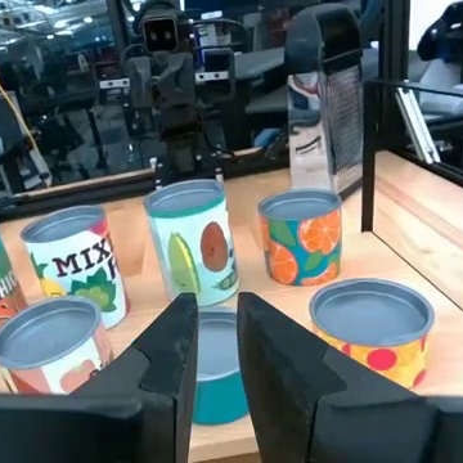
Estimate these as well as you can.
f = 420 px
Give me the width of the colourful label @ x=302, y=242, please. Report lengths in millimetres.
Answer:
59 millimetres wide.
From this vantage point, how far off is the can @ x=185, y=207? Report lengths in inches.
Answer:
It's about 12.4 inches away.
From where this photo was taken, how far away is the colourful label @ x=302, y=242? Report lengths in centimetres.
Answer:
31.0 centimetres.
